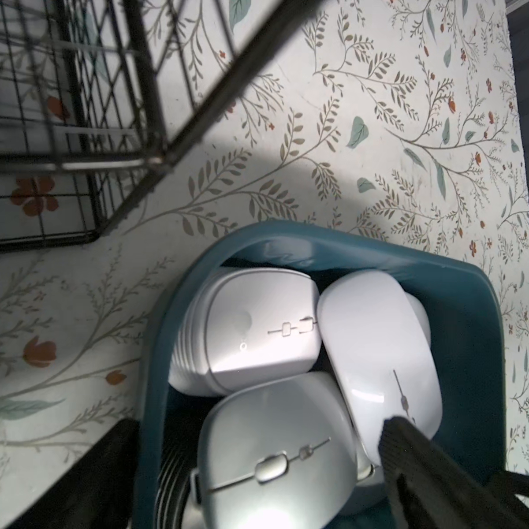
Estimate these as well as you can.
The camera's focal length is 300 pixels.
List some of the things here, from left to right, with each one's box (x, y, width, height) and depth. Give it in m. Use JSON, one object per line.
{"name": "white computer mouse", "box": [169, 268, 152, 128], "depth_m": 0.120}
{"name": "white computer mouse", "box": [317, 270, 125, 196], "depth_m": 0.145}

